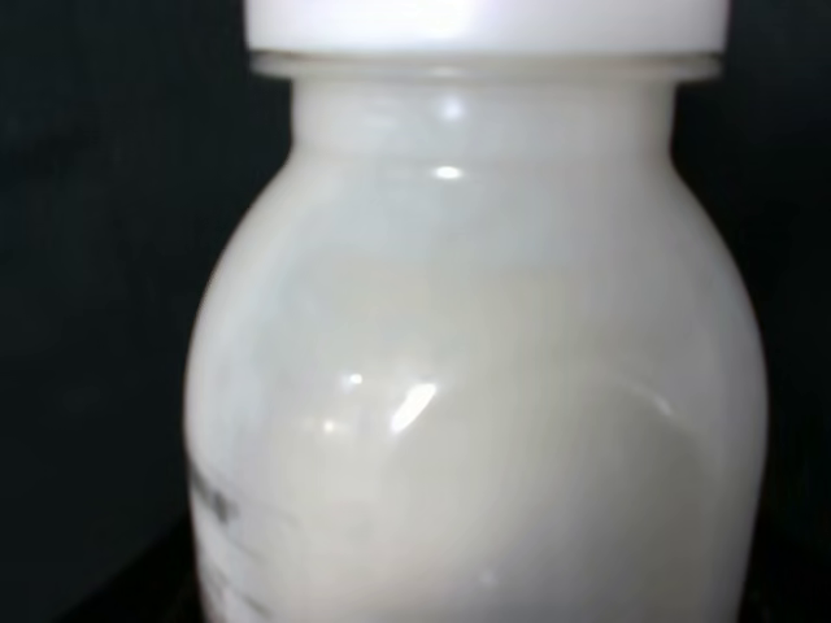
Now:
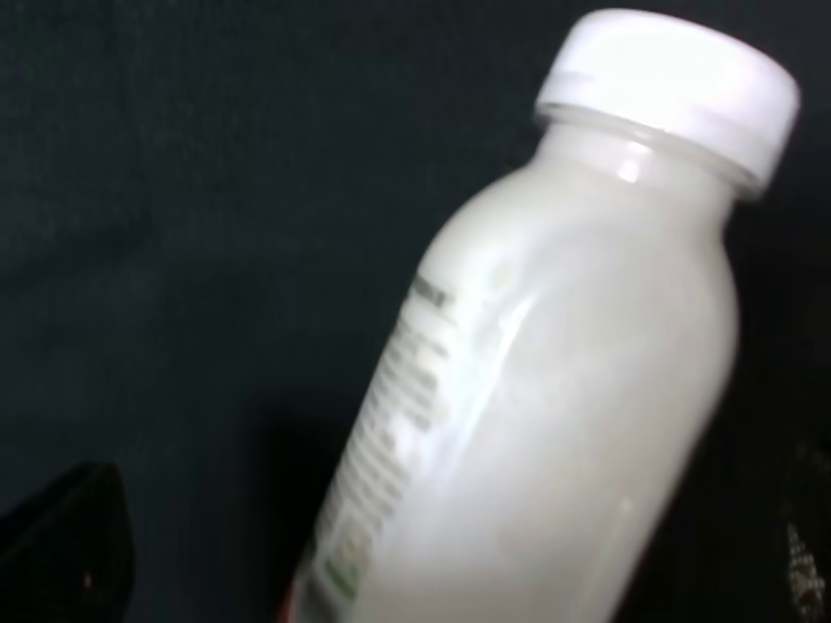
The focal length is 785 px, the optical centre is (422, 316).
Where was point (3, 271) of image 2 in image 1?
out of view
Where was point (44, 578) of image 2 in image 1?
on the gripper
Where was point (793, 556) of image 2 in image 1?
on the gripper
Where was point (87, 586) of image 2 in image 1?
on the gripper
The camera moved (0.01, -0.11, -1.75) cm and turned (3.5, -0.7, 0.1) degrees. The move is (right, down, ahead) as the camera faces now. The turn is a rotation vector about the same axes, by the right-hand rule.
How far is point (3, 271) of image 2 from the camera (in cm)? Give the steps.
Match in image 1: out of view, so can't triangulate
Depth ~ 16.5 cm
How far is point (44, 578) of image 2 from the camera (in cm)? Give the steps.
Match in image 1: it moves with the camera, so can't triangulate
Depth ~ 8.5 cm
